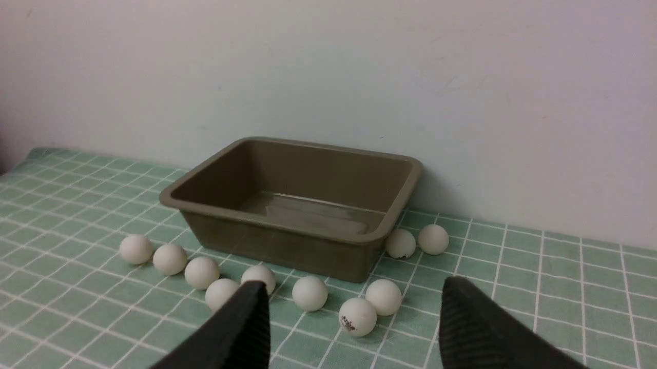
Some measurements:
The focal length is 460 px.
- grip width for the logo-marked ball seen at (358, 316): 3.8 centimetres
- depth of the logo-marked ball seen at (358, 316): 48.2 centimetres
